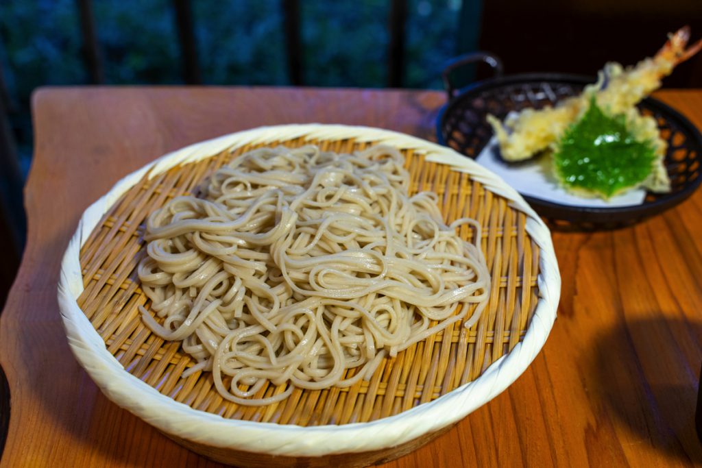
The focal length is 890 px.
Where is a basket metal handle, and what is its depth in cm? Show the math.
Location: (467, 61)
Opposite edges: (441, 79), (497, 56)
Apparent span = √((497 − 441)² + (79 − 56)²) = 61 px
True span ≈ 4.0 cm
Depth = focal length × true span / apparent span = 890 × 4.0 / 61 = 58.4 cm
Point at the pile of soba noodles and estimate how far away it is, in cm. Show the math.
Location: (307, 269)
Opposite edges: (144, 286), (480, 253)
Apparent span = √((480 − 144)² + (286 − 253)²) = 338 px
True span ≈ 16.3 cm
Depth = focal length × true span / apparent span = 890 × 16.3 / 338 = 42.9 cm
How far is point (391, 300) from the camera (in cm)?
42.5
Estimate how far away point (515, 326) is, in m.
0.406
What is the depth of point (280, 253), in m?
0.423
